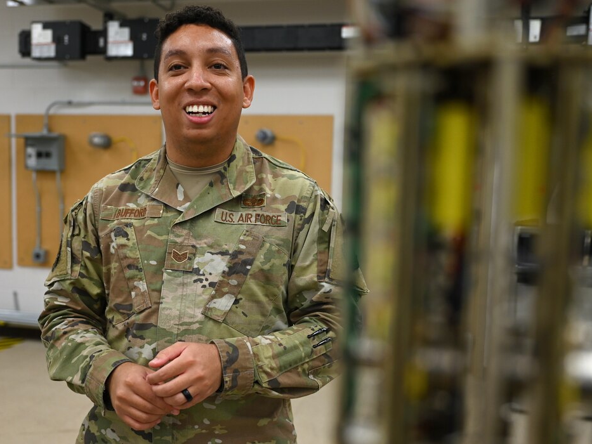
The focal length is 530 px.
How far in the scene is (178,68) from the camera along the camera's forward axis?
1.35m

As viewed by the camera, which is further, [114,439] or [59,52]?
[59,52]

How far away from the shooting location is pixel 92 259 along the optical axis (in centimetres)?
139

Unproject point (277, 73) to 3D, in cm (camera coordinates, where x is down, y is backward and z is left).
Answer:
(-110, -391, 14)

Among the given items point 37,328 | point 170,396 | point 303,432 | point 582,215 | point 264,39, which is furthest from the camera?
point 37,328

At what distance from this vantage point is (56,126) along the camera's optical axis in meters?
4.24

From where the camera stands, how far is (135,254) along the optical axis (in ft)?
4.40

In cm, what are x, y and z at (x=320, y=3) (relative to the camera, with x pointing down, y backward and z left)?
(-157, -377, -18)

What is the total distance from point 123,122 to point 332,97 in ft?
5.44

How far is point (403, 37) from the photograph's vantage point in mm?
477

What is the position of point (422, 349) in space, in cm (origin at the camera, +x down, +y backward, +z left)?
(12, -50, -12)

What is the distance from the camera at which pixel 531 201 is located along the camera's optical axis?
1.57 ft

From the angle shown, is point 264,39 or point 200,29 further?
point 264,39

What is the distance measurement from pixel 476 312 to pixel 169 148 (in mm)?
1126

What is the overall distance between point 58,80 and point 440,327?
14.6 feet

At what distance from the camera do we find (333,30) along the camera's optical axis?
3599 millimetres

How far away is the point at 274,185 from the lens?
1415 mm

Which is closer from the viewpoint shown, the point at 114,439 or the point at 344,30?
the point at 114,439

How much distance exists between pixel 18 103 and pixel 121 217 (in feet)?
11.8

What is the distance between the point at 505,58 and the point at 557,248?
17cm

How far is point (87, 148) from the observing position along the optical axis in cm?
417

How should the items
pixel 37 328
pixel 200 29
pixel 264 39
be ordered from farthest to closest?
pixel 37 328, pixel 264 39, pixel 200 29

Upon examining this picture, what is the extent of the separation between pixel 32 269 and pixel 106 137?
128 cm
